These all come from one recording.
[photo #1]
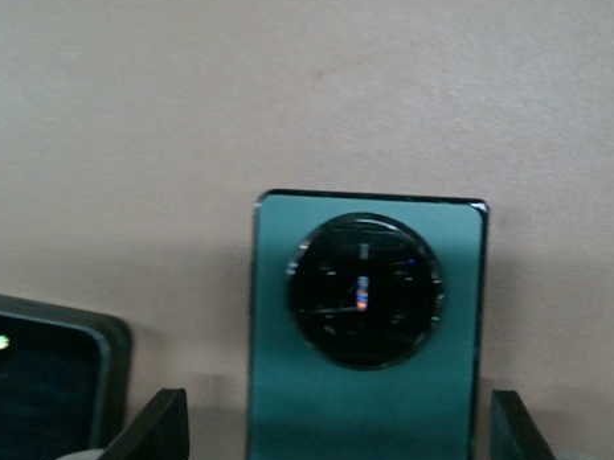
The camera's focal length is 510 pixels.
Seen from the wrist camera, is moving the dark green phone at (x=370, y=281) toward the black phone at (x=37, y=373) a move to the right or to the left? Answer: Left.
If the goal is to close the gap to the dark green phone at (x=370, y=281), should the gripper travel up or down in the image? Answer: Up.
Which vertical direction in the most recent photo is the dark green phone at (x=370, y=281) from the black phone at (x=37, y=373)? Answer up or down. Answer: Up.
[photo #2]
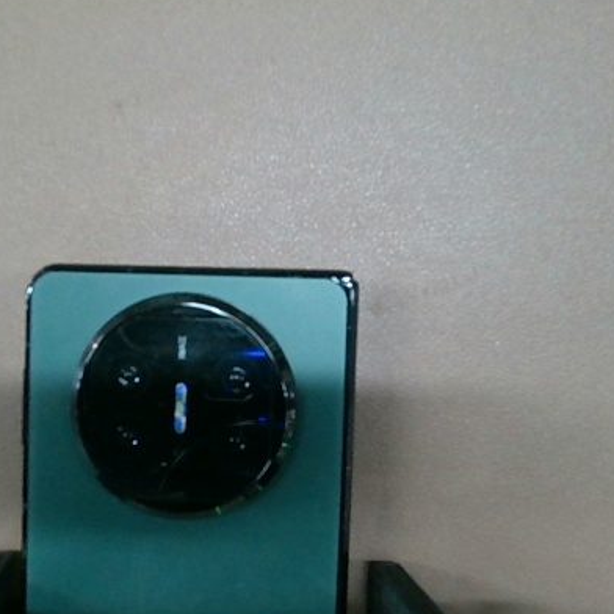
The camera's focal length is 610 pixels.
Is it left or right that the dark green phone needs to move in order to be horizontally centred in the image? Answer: Right.
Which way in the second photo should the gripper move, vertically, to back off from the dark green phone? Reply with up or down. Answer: Down.
